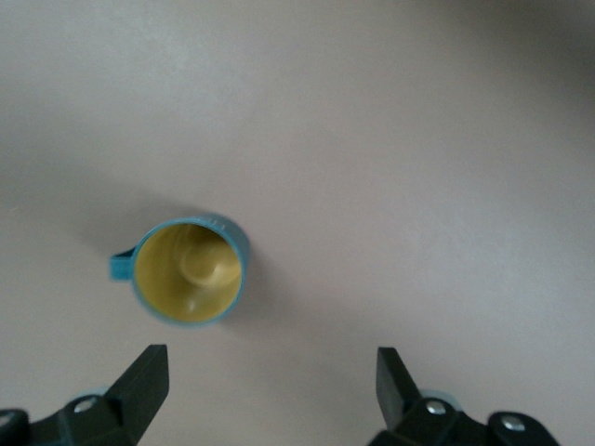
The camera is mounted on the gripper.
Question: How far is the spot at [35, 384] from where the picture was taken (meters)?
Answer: Close to 0.358 m.

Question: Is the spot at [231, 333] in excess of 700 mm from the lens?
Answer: No.

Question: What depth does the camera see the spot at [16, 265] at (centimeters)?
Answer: I'd estimate 34.6 cm.

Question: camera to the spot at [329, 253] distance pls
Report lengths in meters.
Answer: The camera is 0.362 m from the spot at [329, 253].

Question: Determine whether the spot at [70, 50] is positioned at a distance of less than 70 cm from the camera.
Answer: Yes.

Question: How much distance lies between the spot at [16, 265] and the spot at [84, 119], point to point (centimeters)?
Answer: Roughly 15.7 cm in a straight line.

